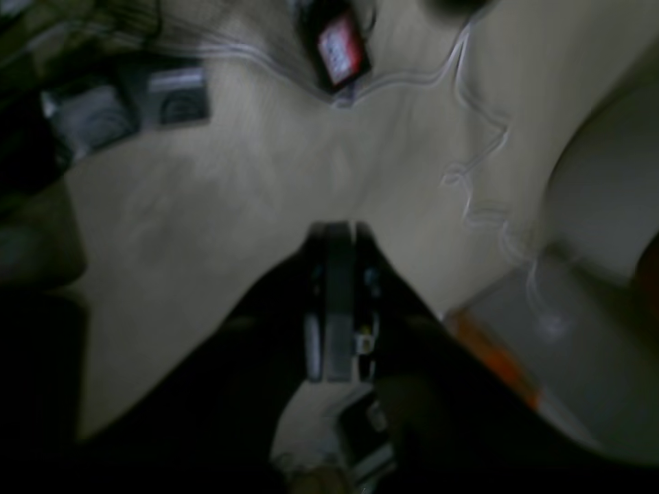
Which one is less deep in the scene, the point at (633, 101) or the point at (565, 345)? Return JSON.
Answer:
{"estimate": "point at (633, 101)"}
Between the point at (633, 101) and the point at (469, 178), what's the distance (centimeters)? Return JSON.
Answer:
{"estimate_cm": 61.3}
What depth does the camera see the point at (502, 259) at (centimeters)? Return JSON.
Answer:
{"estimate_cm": 153.5}
